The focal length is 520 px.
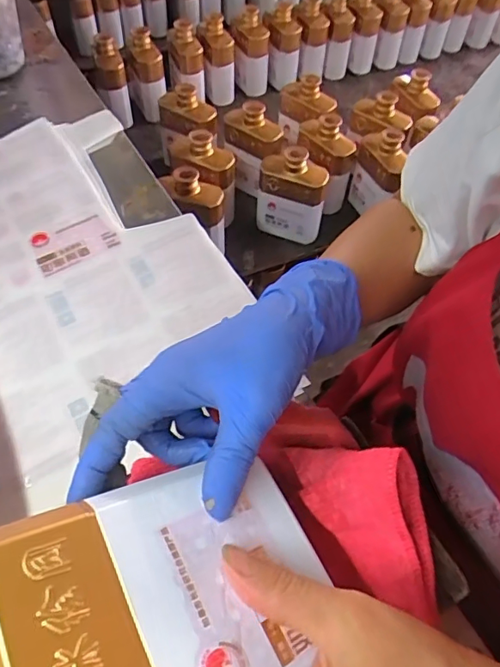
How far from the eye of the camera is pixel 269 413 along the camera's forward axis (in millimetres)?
245

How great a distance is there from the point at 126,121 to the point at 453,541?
101.3cm

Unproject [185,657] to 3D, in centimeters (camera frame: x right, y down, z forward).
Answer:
(-2.4, 12.0, 19.3)

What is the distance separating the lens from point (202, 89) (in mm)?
1108

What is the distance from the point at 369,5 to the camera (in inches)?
46.92

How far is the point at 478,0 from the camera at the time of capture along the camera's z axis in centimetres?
131.3

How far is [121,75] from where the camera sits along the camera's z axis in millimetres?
1023

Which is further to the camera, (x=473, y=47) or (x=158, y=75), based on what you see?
(x=473, y=47)

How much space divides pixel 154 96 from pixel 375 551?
3.396ft

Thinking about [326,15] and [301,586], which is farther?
[326,15]

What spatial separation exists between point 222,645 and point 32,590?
7.5 centimetres

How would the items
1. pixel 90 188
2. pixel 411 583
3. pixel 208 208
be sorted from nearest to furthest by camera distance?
pixel 411 583 → pixel 90 188 → pixel 208 208

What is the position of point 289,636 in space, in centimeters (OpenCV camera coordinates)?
(1.6, 12.5, 21.4)

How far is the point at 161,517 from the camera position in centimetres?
22.4

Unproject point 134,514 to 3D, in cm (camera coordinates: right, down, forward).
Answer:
(-4.9, 7.7, 22.0)

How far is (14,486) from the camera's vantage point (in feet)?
1.152

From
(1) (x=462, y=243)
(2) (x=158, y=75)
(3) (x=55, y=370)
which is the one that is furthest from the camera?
(2) (x=158, y=75)

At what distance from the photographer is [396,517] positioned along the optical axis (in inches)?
10.31

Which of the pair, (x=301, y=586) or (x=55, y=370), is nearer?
(x=301, y=586)

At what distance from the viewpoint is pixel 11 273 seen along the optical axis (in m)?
0.452

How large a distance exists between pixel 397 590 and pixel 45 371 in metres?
0.289

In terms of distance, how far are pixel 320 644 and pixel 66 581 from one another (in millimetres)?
99

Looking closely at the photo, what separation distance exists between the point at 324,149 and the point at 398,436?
61.0 centimetres
